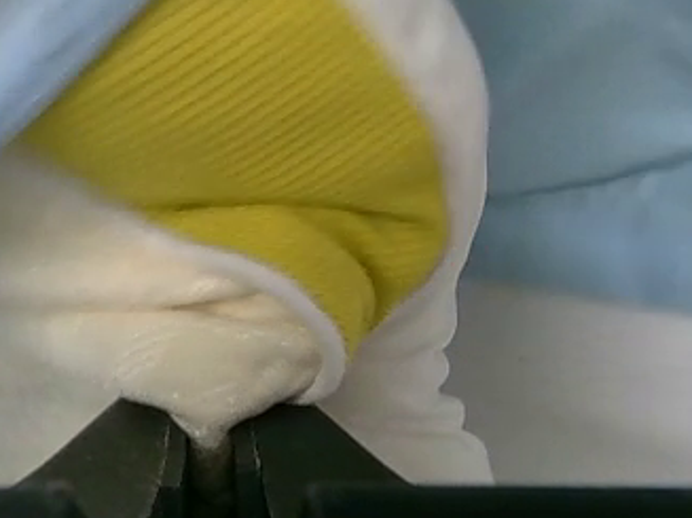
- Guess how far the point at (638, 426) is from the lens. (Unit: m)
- 0.230 m
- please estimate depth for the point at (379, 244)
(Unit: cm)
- 11.3 cm
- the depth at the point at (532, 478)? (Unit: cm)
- 24.1 cm
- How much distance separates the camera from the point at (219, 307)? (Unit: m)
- 0.102 m
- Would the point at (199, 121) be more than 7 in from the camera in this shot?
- no
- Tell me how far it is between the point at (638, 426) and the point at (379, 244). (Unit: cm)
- 14.4 cm
